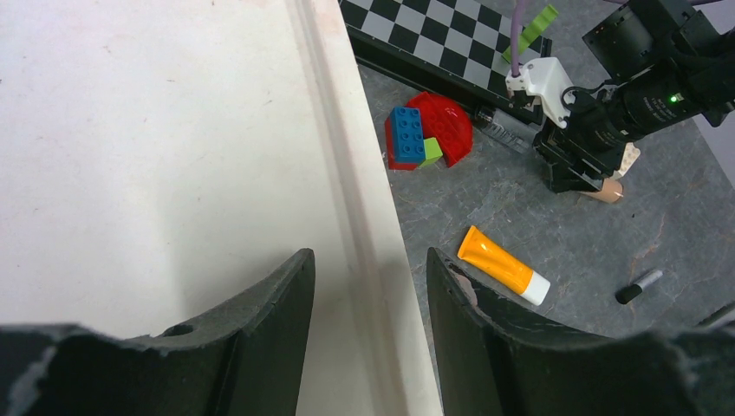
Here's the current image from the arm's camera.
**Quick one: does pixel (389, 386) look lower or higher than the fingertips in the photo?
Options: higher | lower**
lower

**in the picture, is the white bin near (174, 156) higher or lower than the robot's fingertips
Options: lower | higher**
higher

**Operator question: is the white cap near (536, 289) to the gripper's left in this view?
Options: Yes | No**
No

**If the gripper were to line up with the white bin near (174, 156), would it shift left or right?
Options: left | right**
left

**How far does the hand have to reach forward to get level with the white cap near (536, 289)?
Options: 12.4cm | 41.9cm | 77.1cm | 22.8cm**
12.4cm

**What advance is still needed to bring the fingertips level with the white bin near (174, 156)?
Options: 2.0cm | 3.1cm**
3.1cm

